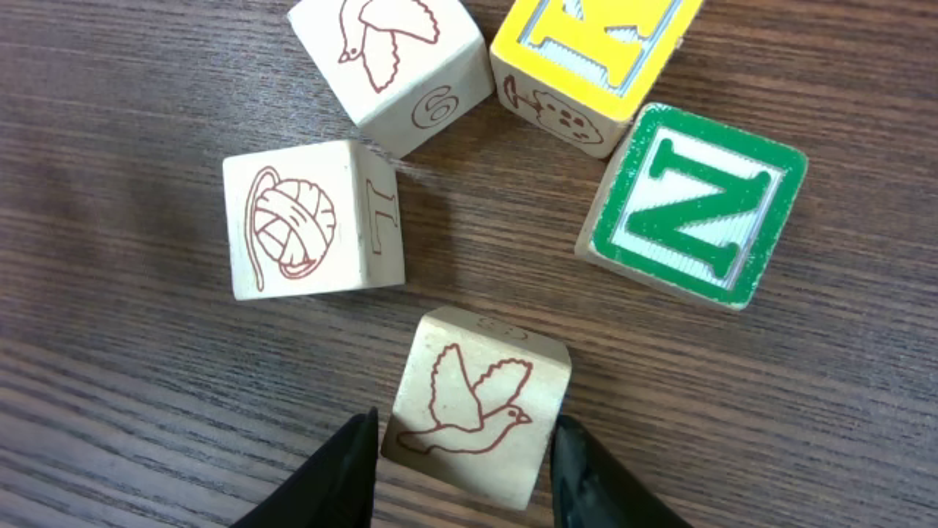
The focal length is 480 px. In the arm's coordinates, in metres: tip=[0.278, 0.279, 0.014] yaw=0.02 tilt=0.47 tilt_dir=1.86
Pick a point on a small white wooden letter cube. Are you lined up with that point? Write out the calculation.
Small white wooden letter cube: at (399, 53)
Spot straight below the gripper: (463, 437)
Error right in the picture ≈ -0.011 m
Error up in the picture ≈ 0.075 m
Picture right, in the arm's axes = (cos(yaw), sin(yaw)) = (cos(0.02), sin(0.02)) = (1.000, 0.020)
Picture up, in the arm's axes = (-sin(yaw), cos(yaw)) = (-0.020, 1.000)
Move = error right × picture right + error up × picture up = -0.011 × (1.000, 0.020) + 0.075 × (-0.020, 1.000) = (-0.012, 0.075) m
Goal = tip + move = (0.278, 0.279) + (-0.012, 0.075) = (0.266, 0.354) m
Length of the move = √((-0.012)² + 0.075²) = 0.076 m
Lined up (within 0.02 m)? 0.076 ≥ 0.02, so no
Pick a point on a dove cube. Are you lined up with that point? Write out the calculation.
Dove cube: at (487, 371)
Spot straight below the gripper: (463, 437)
Error right in the picture ≈ 0.005 m
Error up in the picture ≈ 0.014 m
Picture right, in the arm's axes = (cos(yaw), sin(yaw)) = (cos(0.02), sin(0.02)) = (1.000, 0.020)
Picture up, in the arm's axes = (-sin(yaw), cos(yaw)) = (-0.020, 1.000)
Move = error right × picture right + error up × picture up = 0.005 × (1.000, 0.020) + 0.014 × (-0.020, 1.000) = (0.005, 0.014) m
Goal = tip + move = (0.278, 0.279) + (0.005, 0.014) = (0.283, 0.293) m
Length of the move = √(0.005² + 0.014²) = 0.015 m
Lined up (within 0.02 m)? 0.015 < 0.02, so yes
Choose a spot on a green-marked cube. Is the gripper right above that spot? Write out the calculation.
Green-marked cube: at (701, 181)
Spot straight below the gripper: (463, 437)
Error right in the picture ≈ 0.043 m
Error up in the picture ≈ 0.048 m
Picture right, in the arm's axes = (cos(yaw), sin(yaw)) = (cos(0.02), sin(0.02)) = (1.000, 0.020)
Picture up, in the arm's axes = (-sin(yaw), cos(yaw)) = (-0.020, 1.000)
Move = error right × picture right + error up × picture up = 0.043 × (1.000, 0.020) + 0.048 × (-0.020, 1.000) = (0.042, 0.049) m
Goal = tip + move = (0.278, 0.279) + (0.042, 0.049) = (0.320, 0.328) m
Length of the move = √(0.042² + 0.049²) = 0.065 m
Lined up (within 0.02 m)? 0.065 ≥ 0.02, so no
